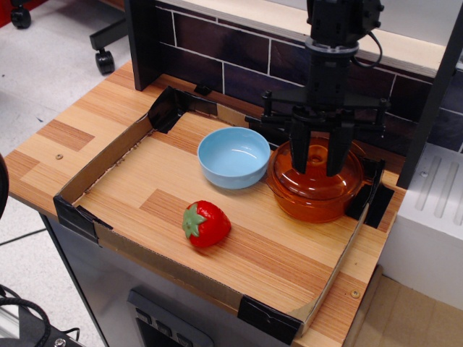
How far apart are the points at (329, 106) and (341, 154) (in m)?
0.044
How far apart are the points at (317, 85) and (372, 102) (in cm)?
4.9
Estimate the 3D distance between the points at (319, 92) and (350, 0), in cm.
7.1
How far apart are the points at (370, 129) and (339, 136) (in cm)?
2.6
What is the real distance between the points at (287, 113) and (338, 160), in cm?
5.8
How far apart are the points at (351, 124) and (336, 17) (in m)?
0.085
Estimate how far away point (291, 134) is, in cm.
36.3
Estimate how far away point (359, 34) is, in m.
0.319
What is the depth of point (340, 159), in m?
0.368
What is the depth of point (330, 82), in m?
0.337
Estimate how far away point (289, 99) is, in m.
0.353
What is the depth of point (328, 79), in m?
0.337
